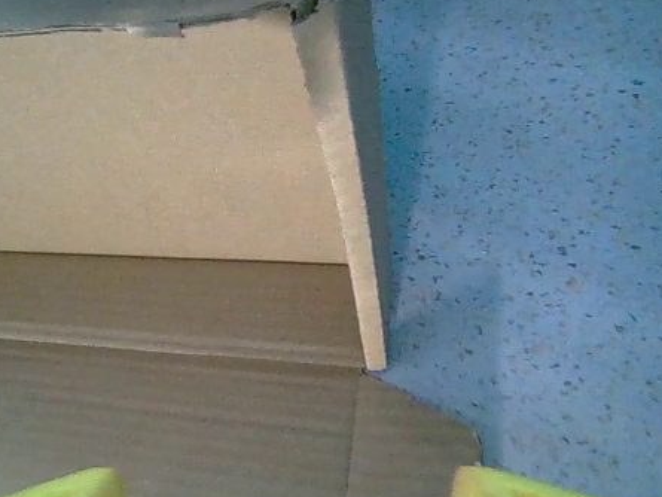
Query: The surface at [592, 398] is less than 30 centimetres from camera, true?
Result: yep
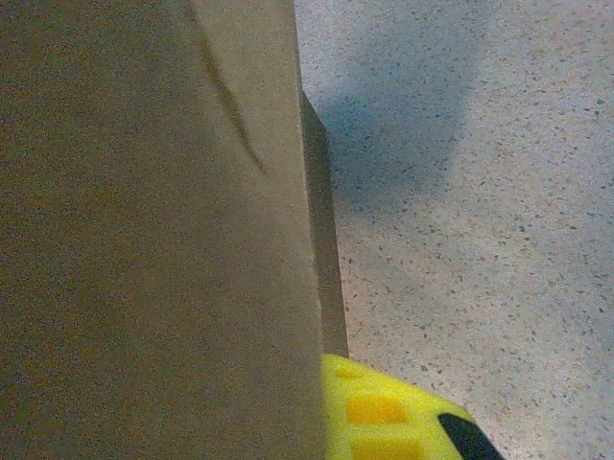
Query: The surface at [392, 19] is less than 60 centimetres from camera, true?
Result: yep
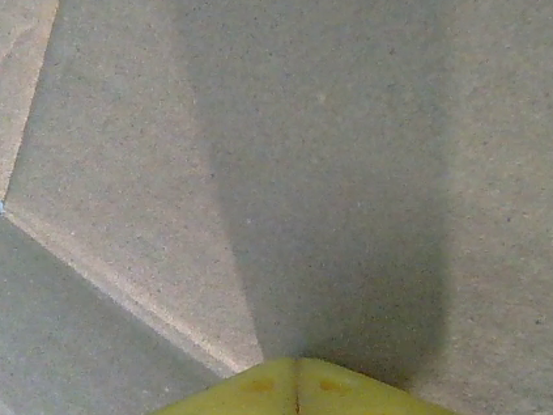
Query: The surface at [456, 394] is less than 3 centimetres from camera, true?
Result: nope
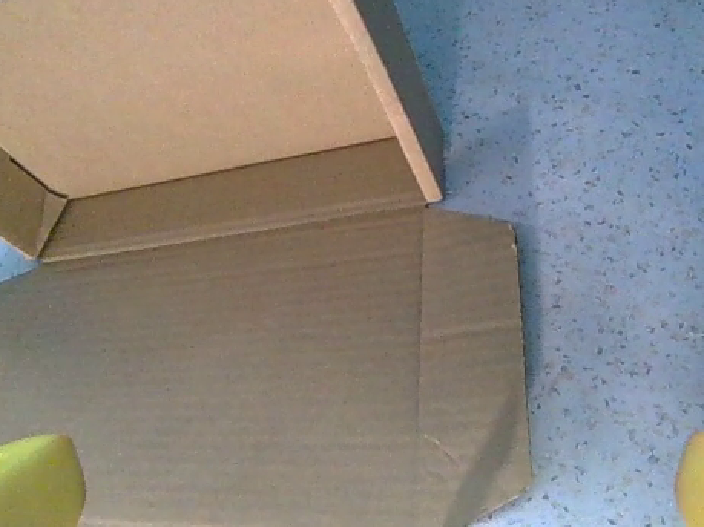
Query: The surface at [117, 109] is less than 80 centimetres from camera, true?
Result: yep
